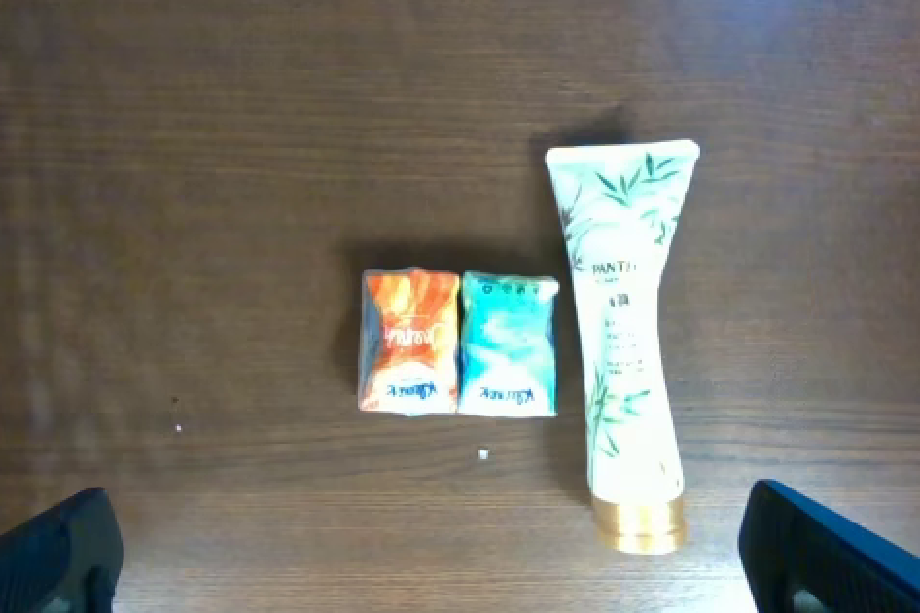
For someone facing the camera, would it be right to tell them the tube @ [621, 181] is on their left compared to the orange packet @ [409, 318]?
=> Yes
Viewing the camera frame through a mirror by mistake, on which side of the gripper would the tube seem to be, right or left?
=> Left
